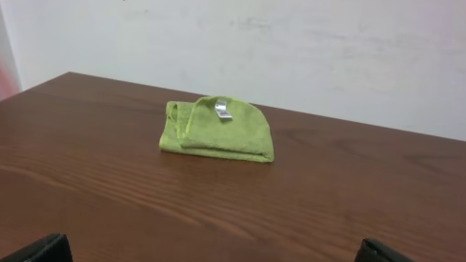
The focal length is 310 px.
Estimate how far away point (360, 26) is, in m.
0.54
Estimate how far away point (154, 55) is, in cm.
68.1
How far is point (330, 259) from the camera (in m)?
0.30
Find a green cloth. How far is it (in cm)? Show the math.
Pixel: (203, 135)
Endpoints: (167, 121), (269, 132)
Size in pixels = √((269 - 167)² + (132 - 121)²) = 103 px
Actual size ≈ 15.6 cm
Depth = focal length × actual size / size in pixels = 310 × 15.6 / 103 = 47.0 cm
